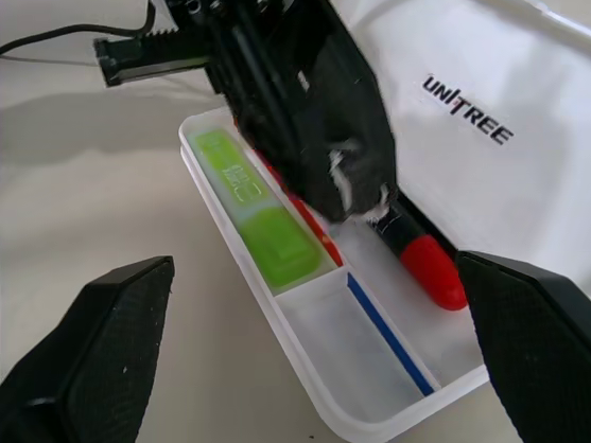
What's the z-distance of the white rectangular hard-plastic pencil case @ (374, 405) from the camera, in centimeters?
14.8 centimeters
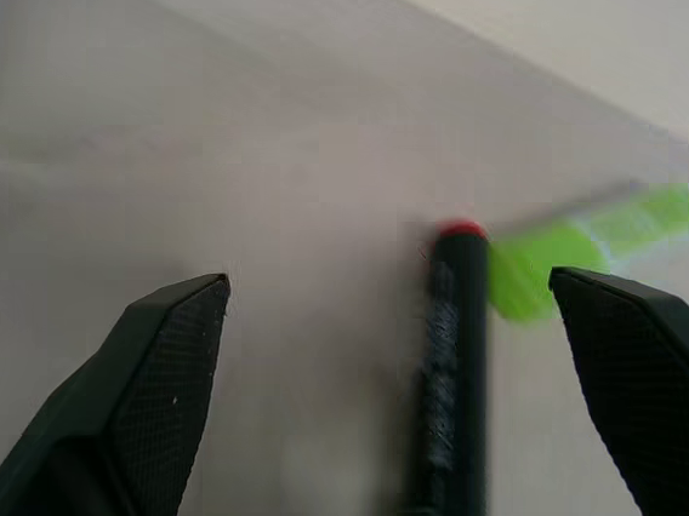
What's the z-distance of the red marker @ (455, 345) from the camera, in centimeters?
12.3 centimeters
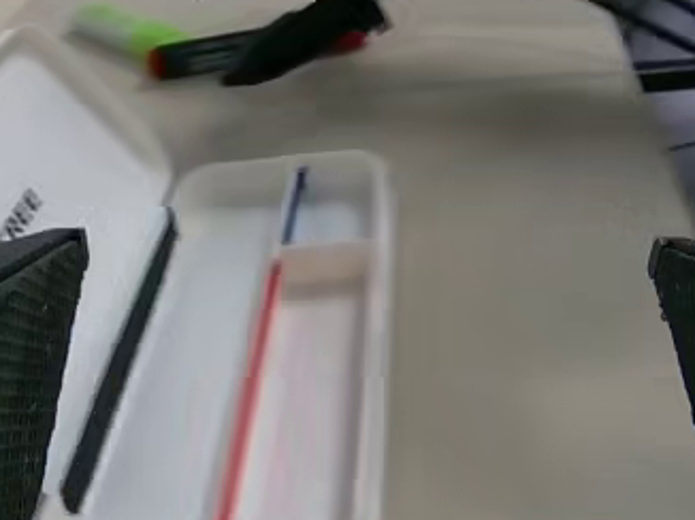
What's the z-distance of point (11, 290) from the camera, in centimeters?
7.9 centimeters
